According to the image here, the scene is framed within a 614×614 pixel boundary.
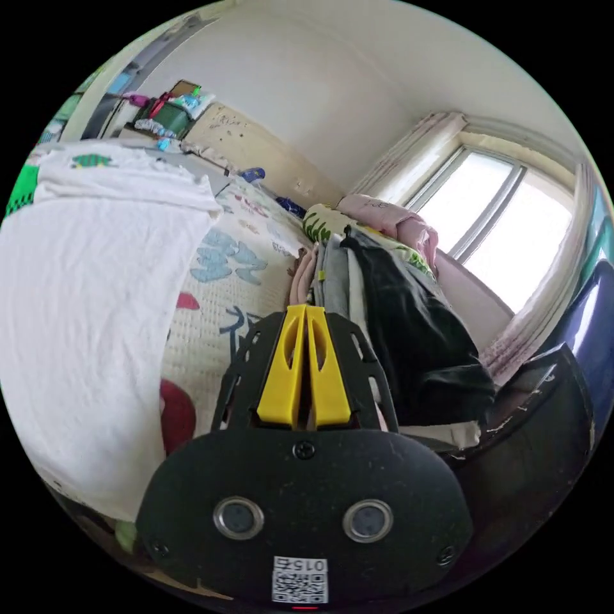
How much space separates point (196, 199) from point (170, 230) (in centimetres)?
18.2

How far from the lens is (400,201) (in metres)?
1.804

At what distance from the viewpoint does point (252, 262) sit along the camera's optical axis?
0.360 meters

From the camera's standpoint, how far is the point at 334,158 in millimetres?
1991

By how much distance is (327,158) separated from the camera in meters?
1.969

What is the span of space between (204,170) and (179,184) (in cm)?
76.3

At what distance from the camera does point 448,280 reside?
104.7 cm

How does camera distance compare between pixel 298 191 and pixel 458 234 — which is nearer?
pixel 458 234

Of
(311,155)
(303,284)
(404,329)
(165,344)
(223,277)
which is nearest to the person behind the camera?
(165,344)

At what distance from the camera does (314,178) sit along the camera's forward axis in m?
2.145

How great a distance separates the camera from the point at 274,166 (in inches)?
74.06

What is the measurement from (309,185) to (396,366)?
2.722 metres

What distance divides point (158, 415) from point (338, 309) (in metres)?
0.227

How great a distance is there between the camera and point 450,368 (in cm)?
15.5

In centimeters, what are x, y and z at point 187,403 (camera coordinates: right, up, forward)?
(-9.9, -7.6, 11.9)

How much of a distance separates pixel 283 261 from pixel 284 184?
2262 mm

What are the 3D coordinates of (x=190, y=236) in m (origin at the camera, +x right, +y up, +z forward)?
(-0.201, 0.130, 0.260)

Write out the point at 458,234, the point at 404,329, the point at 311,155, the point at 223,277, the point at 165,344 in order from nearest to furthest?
1. the point at 165,344
2. the point at 404,329
3. the point at 223,277
4. the point at 458,234
5. the point at 311,155

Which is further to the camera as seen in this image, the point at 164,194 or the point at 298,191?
the point at 298,191

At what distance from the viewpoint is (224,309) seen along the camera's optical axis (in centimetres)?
22.0

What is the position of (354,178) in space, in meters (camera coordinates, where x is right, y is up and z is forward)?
(0.709, 2.008, 2.251)

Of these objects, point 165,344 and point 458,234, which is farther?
point 458,234

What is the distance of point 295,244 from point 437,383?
717mm
